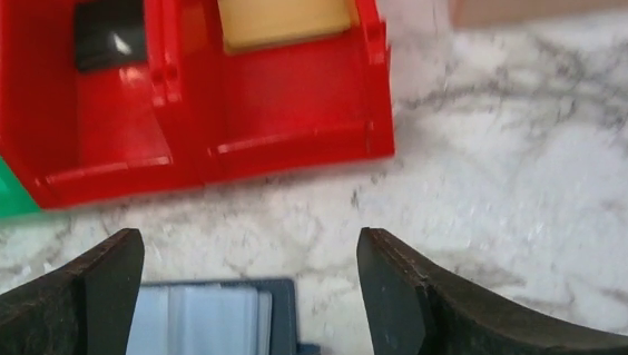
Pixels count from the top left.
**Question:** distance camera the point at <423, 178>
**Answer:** Around 31.3 centimeters

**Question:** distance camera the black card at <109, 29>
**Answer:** Around 35.6 centimeters

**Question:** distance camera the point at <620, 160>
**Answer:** Around 29.7 centimeters

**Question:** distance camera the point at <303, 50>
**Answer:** Around 33.8 centimeters

